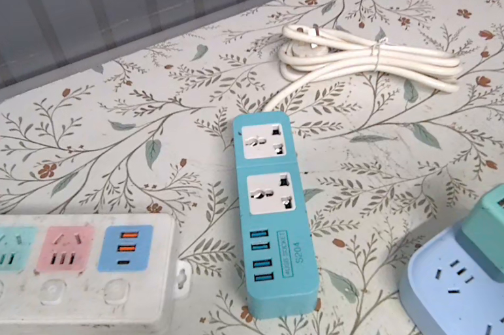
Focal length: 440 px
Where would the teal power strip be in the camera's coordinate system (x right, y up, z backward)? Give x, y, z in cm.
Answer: (1.0, -4.3, -30.0)
